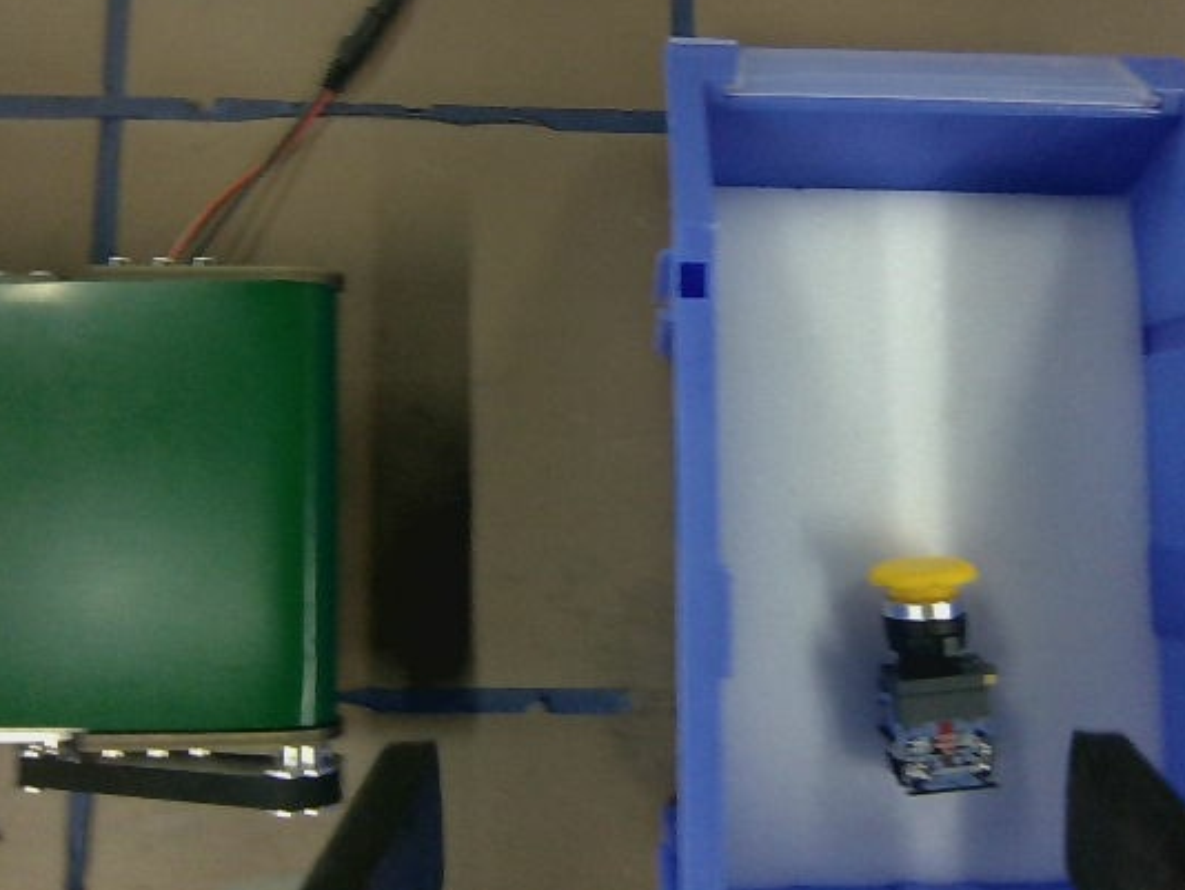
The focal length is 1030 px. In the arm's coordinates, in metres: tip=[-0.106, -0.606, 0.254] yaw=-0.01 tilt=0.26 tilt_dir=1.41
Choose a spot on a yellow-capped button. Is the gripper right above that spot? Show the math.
Yellow-capped button: pixel (928, 669)
Spot straight below the gripper: (701, 668)
Error right in the image ≈ 0.086 m
Error up in the image ≈ -0.012 m
Image right, in the arm's axes = (cos(yaw), sin(yaw)) = (cos(-0.01), sin(-0.01)) = (1.000, -0.010)
Image up, in the arm's axes = (-sin(yaw), cos(yaw)) = (0.010, 1.000)
Move = error right × image right + error up × image up = 0.086 × (1.000, -0.010) + (-0.012) × (0.010, 1.000) = (0.086, -0.013) m
Target = tip + move = (-0.106, -0.606) + (0.086, -0.013) = (-0.020, -0.619) m
Length of the move = √(0.086² + (-0.013)²) = 0.087 m
Lined up (within 0.02 m)? 0.087 ≥ 0.02, so no
